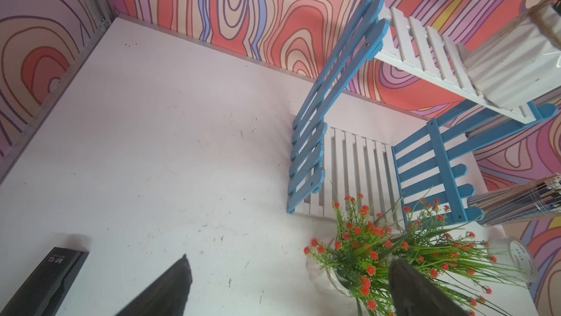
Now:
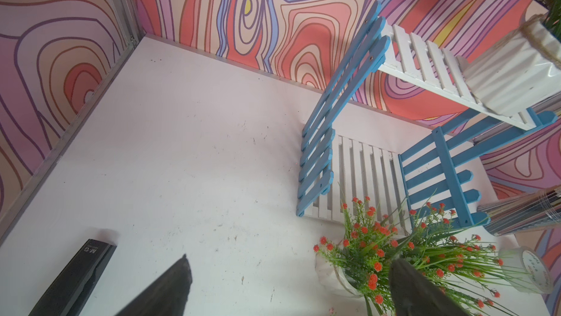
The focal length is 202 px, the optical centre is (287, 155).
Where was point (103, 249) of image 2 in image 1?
[72, 258]
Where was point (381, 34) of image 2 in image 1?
[378, 17]
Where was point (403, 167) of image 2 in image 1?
[396, 159]
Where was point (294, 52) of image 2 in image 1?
[284, 37]
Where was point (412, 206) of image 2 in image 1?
[405, 201]
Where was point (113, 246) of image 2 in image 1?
[84, 253]
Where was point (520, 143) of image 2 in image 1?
[512, 135]
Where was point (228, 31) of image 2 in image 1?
[212, 12]
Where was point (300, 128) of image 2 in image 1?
[291, 120]
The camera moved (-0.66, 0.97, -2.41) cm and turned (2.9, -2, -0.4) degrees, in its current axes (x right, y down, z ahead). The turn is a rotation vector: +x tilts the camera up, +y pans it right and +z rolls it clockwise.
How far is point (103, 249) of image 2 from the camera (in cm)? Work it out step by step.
Match in image 1: (72, 258)
Lens distortion: small, but non-square pixels can throw off triangulation
Estimated depth ≈ 27.8 cm
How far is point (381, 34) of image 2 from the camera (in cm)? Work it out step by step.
Match in image 1: (378, 17)
Lens distortion: small, but non-square pixels can throw off triangulation
Estimated depth ≈ 26.9 cm
